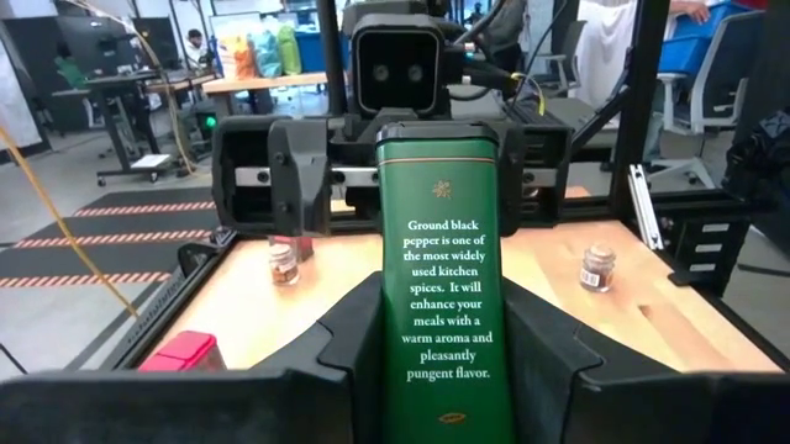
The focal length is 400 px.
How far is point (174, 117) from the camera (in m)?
3.88
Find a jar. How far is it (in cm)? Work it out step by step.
Pixel: (596, 275)
Endpoints: (594, 291), (600, 245)
Apparent size = √((600 - 594)² + (291 - 245)²) = 46 px
Real size ≈ 6.5 cm
Depth = focal length × real size / apparent size = 400 × 6.5 / 46 = 56.5 cm
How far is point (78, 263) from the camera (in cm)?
254.2
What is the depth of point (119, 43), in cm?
322.3
